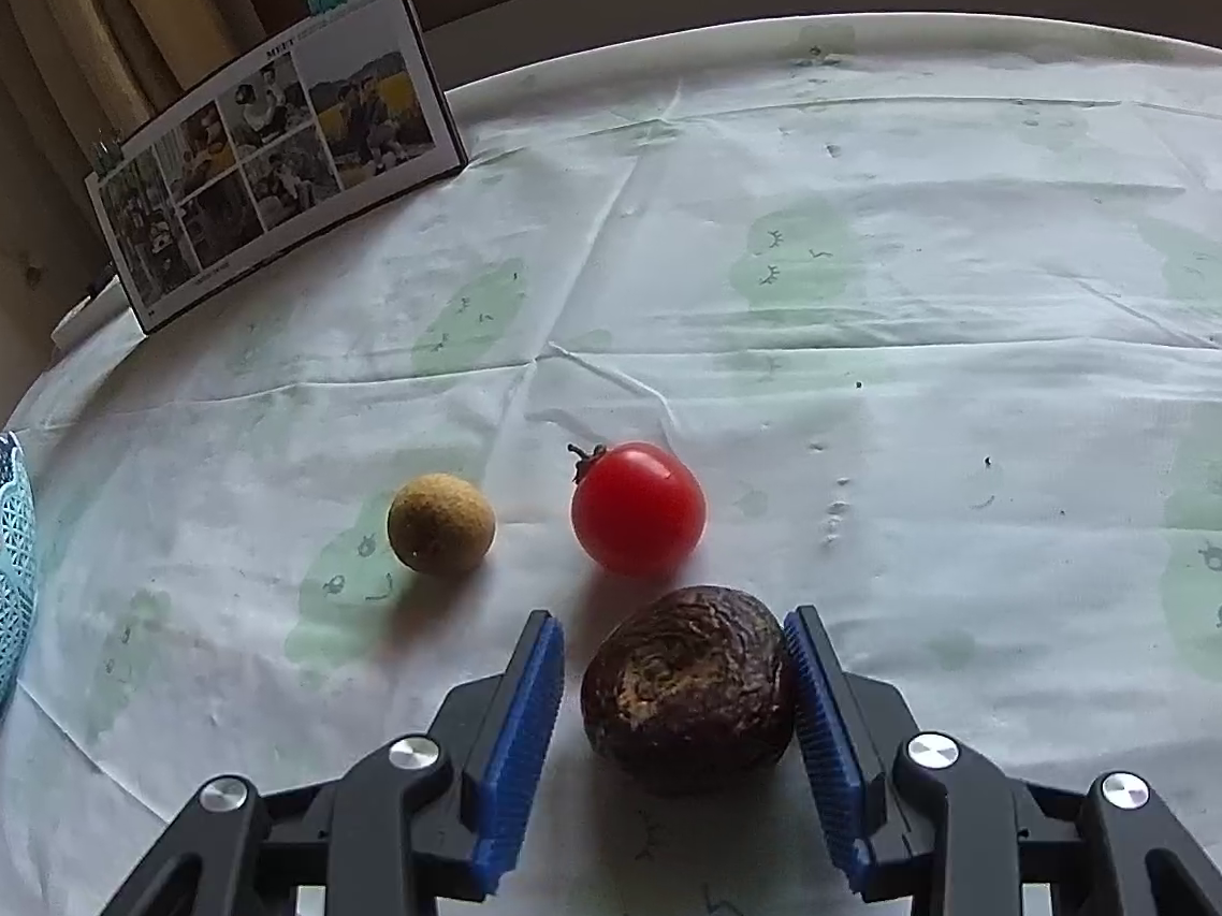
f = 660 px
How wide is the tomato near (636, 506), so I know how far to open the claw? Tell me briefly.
roughly 1.2 inches
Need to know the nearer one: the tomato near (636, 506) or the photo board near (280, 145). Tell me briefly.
Closer: the tomato
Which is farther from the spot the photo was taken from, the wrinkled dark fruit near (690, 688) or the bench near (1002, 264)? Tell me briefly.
Looks like the bench.
